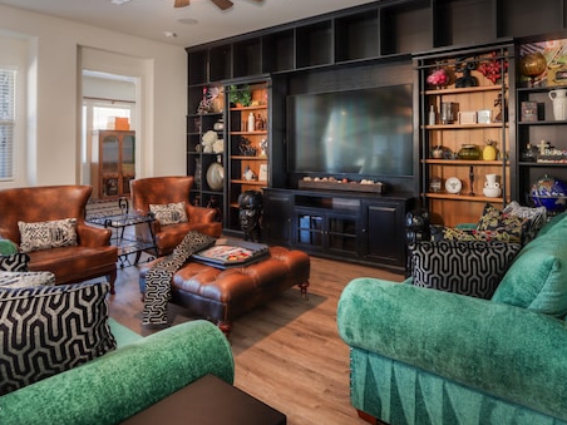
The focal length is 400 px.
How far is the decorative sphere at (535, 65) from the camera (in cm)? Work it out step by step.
Endpoints: (520, 65), (547, 65)
Physical span ≈ 24.5 cm
Span in pixels = 547 - 520 = 27 px
Depth = focal length × physical span / span in pixels = 400 × 24.5 / 27 = 363.0 cm
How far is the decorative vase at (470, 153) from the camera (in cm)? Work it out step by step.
Endpoints: (457, 152), (481, 152)
Physical span ≈ 24.6 cm
Span in pixels = 481 - 457 = 24 px
Depth = focal length × physical span / span in pixels = 400 × 24.6 / 24 = 410.0 cm
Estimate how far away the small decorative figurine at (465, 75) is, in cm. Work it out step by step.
Endpoints: (467, 62), (467, 87)
Physical span ≈ 24.8 cm
Span in pixels = 87 - 62 = 25 px
Depth = focal length × physical span / span in pixels = 400 × 24.8 / 25 = 396.8 cm
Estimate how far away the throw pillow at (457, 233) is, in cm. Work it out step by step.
Endpoints: (430, 237), (485, 238)
Physical span ≈ 33.2 cm
Span in pixels = √((485 - 430)² + (238 - 237)²) = 55 px
Depth = focal length × physical span / span in pixels = 400 × 33.2 / 55 = 241.5 cm
